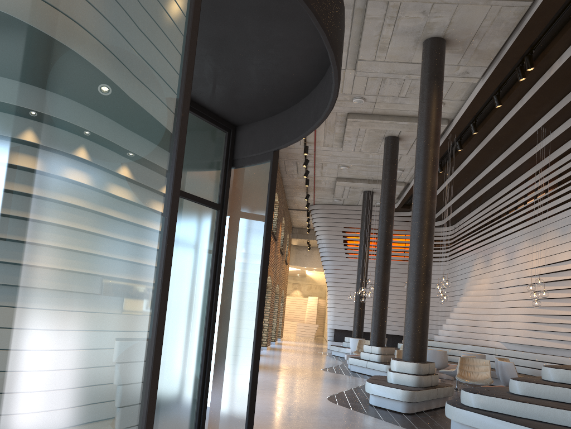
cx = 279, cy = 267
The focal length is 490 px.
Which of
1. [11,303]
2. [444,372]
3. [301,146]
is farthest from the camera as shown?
[301,146]

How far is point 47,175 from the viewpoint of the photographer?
1.24 metres

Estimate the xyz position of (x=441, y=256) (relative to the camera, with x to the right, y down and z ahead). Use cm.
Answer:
(640, -46, 1947)

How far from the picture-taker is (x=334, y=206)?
68.7 feet

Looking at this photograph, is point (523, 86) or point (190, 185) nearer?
point (190, 185)

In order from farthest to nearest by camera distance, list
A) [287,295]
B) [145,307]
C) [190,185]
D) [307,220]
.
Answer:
[287,295], [307,220], [190,185], [145,307]

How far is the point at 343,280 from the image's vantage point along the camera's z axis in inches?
822

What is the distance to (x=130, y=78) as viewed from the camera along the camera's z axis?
1.36 m

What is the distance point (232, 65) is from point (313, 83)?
53 centimetres

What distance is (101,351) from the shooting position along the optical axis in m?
1.29

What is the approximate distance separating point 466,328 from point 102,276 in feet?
47.4

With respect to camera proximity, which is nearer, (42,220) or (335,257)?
(42,220)

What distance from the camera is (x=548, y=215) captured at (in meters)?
10.9

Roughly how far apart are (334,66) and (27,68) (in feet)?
5.10

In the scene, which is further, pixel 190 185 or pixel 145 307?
pixel 190 185

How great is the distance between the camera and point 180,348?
11.8ft

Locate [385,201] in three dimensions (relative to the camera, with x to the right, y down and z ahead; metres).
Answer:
(2.64, -1.66, 12.34)

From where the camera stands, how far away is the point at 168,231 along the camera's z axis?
139cm

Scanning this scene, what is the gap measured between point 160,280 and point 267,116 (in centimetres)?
268

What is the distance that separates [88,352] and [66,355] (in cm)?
5

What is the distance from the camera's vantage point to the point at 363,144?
43.6ft

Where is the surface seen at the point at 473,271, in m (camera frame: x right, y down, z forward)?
(6.25, 0.13, 15.89)

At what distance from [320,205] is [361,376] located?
10.8 meters
